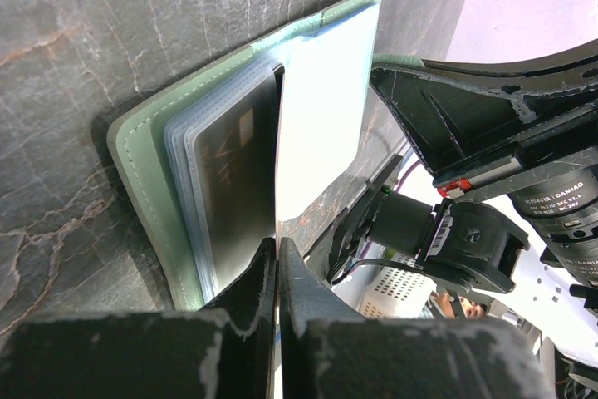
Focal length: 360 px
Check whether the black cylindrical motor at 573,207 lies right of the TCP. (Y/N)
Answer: Y
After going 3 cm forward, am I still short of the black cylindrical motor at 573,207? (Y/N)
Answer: Y
